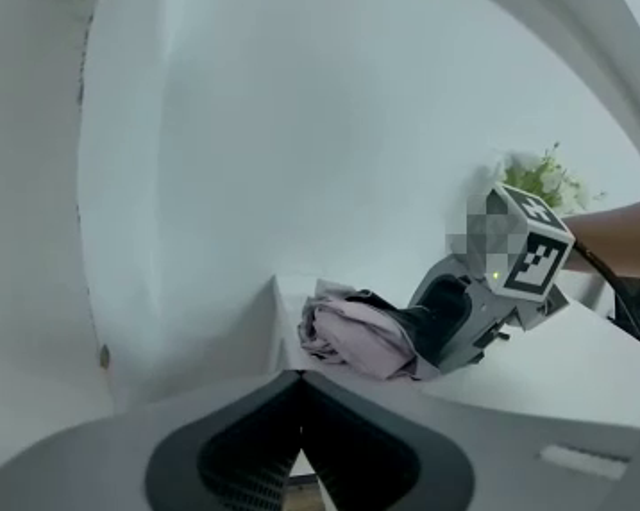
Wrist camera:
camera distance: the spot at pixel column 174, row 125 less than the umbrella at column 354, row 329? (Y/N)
N
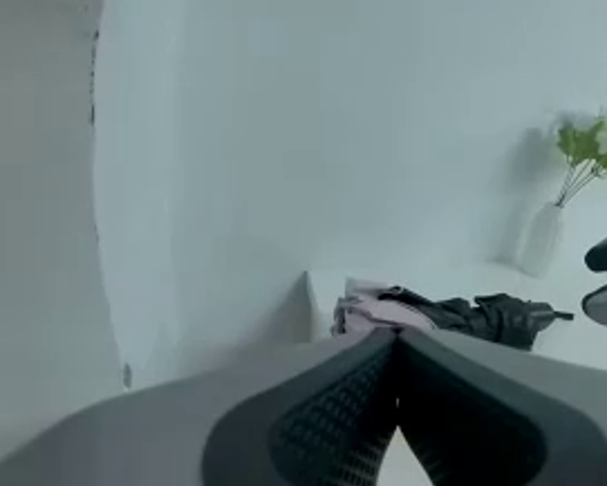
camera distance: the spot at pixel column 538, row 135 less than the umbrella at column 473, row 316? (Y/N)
N
